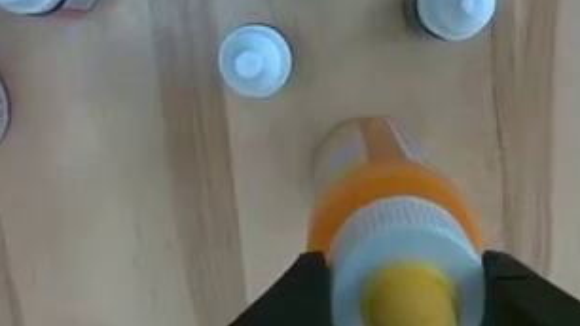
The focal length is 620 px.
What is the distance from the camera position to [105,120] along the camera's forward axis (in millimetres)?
189

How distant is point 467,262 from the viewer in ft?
0.306

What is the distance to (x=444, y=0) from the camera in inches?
5.64

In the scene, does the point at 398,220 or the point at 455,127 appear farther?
the point at 455,127

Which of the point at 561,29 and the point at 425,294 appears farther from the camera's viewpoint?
the point at 561,29

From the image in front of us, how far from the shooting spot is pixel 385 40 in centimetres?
18.1

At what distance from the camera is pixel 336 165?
0.148m

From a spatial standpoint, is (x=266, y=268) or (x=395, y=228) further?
(x=266, y=268)

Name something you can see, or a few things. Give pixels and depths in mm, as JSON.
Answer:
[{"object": "orange bottle", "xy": [387, 254], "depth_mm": 94}]

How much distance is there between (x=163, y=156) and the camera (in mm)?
190

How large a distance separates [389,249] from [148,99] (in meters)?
0.113

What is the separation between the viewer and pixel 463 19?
141mm

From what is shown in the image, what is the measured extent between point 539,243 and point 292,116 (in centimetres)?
8.9

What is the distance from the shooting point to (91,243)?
19.7 centimetres

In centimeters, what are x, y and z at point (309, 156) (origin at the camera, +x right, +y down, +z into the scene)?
(0.7, -0.2, 19.0)

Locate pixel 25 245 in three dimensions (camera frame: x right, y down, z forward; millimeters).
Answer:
(-80, 26, 197)

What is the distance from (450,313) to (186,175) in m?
0.118

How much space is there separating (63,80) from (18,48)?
15 mm
